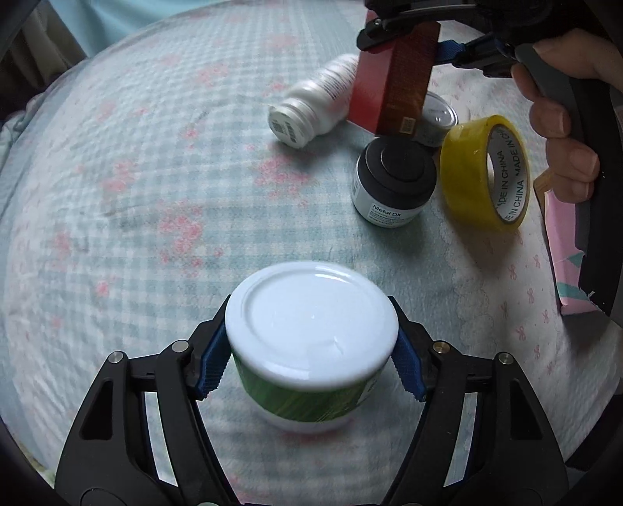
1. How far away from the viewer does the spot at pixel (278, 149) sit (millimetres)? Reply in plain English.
The estimated depth of the spot at pixel (278, 149) from the camera is 185 millimetres.
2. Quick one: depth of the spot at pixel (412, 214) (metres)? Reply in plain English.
In camera coordinates, the spot at pixel (412, 214) has a depth of 0.147 metres.
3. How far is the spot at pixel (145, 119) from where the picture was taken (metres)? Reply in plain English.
The spot at pixel (145, 119) is at a depth of 0.193 metres.
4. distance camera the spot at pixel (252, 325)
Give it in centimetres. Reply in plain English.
The depth of the spot at pixel (252, 325) is 8.1 centimetres.
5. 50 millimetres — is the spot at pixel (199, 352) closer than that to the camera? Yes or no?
No.
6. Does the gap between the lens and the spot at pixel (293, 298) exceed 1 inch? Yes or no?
Yes.
